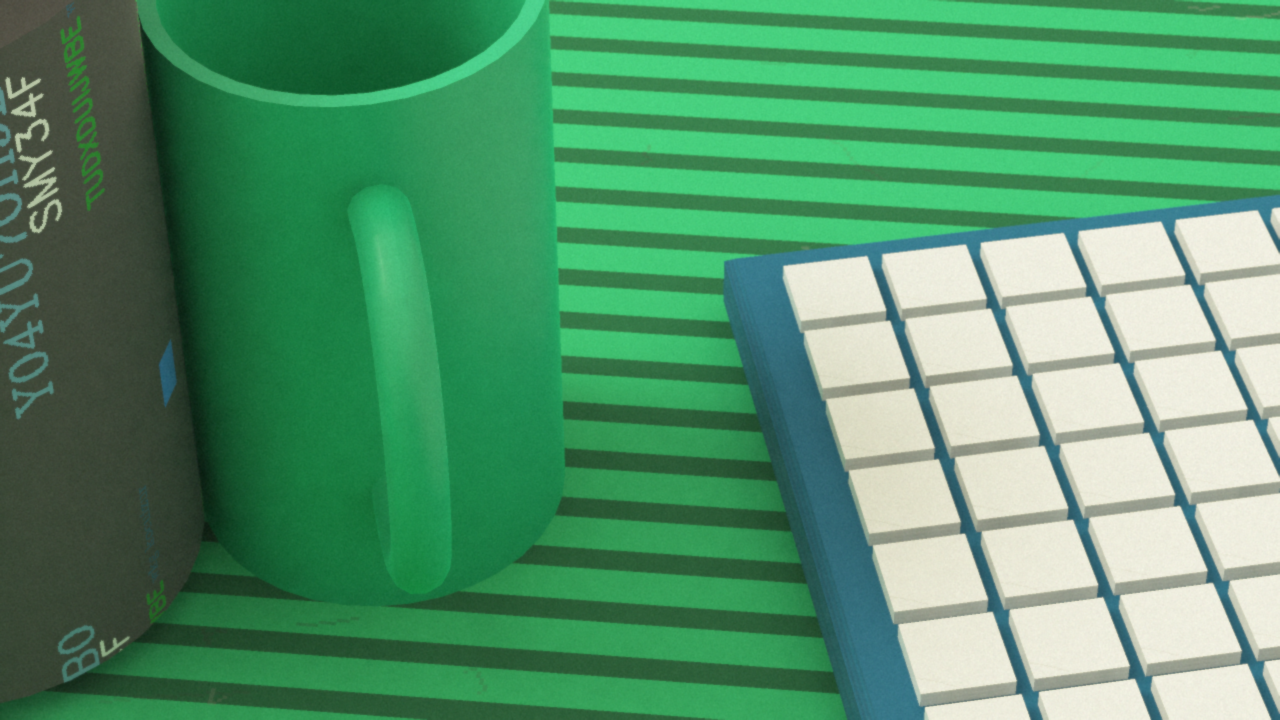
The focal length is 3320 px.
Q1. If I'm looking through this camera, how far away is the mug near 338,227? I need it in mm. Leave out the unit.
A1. 524

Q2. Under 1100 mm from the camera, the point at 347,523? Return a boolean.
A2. true

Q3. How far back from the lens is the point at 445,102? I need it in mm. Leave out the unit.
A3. 514

